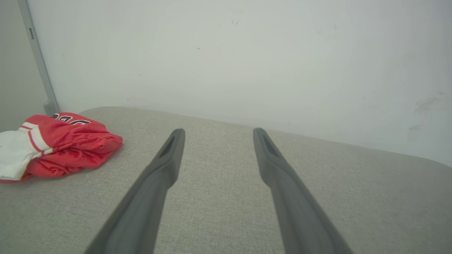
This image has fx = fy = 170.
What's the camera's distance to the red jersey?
about 24.9 centimeters
